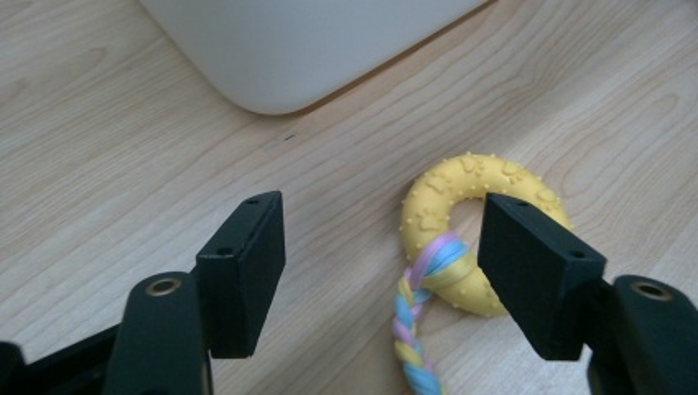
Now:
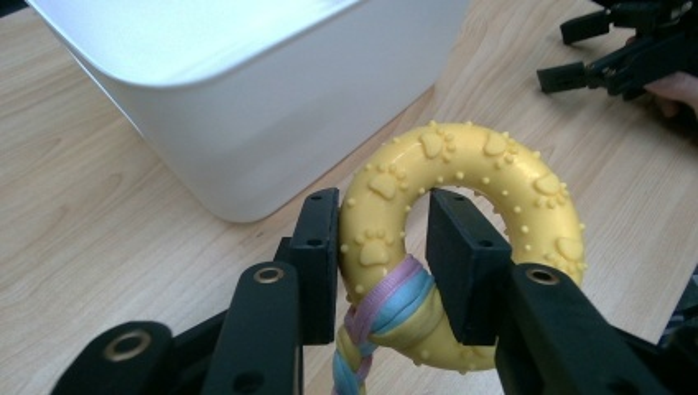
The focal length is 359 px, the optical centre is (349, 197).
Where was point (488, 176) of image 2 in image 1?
moved
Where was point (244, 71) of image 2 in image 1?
out of view
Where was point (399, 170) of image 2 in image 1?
moved
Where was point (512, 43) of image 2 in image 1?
out of view
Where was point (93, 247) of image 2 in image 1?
[52, 135]
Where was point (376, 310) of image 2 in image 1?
moved
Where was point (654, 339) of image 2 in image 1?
out of view
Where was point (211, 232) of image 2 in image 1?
[220, 129]
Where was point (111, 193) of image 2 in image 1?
[88, 70]
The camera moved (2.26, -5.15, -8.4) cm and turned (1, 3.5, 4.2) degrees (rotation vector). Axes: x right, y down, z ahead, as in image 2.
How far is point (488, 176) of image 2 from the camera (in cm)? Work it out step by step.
Same point in image 1: it moved, so can't triangulate
Depth by eye: about 8.6 cm
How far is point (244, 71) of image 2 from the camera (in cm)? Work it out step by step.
Same point in image 1: out of view, so can't triangulate
Depth by eye: about 14.3 cm
